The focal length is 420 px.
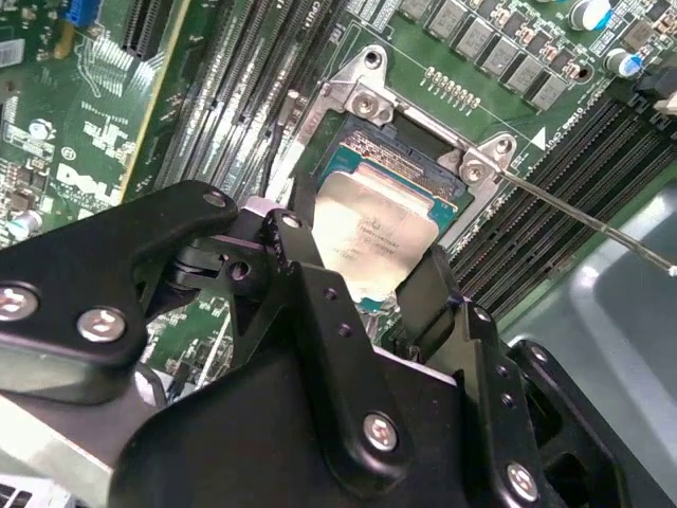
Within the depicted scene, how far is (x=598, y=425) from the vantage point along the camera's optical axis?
0.09 m

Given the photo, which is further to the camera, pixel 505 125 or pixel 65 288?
pixel 505 125

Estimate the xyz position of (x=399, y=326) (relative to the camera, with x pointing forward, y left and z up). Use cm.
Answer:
(20.0, -3.0, -3.6)

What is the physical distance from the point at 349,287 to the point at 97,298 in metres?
0.10

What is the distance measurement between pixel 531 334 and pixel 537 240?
44 mm

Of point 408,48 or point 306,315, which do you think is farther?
point 408,48

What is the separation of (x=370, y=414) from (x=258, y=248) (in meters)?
0.06

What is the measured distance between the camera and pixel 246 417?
0.204ft

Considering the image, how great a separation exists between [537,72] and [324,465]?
0.429 feet

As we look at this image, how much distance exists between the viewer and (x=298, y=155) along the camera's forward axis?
15.6cm

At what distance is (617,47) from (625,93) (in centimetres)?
1.6

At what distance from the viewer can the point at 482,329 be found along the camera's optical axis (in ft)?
0.37

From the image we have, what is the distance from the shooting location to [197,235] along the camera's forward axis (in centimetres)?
9.5

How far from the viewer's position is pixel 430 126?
14.2 cm

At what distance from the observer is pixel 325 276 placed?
0.296ft

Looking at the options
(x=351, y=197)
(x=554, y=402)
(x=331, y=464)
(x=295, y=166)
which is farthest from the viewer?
(x=295, y=166)

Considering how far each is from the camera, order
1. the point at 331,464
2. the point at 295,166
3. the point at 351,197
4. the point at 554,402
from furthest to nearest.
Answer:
the point at 295,166 > the point at 351,197 > the point at 554,402 > the point at 331,464

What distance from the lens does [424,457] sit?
7.1cm

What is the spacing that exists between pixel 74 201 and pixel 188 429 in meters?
0.15

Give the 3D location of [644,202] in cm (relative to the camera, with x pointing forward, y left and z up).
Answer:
(16.1, -12.0, 1.9)

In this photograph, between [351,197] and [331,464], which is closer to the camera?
[331,464]

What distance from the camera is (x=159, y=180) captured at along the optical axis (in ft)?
0.54

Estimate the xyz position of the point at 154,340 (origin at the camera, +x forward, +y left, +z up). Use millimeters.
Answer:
(215, 94, -46)
